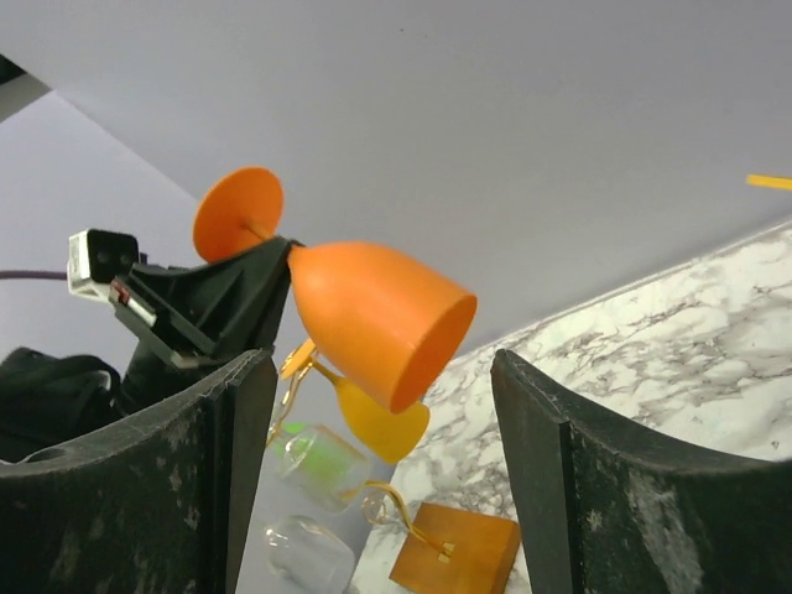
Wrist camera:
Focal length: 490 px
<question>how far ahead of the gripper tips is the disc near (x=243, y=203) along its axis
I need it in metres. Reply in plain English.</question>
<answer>About 0.171 m, forward only.</answer>
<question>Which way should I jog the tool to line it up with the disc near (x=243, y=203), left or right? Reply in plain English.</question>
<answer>Left, judging by the image.</answer>
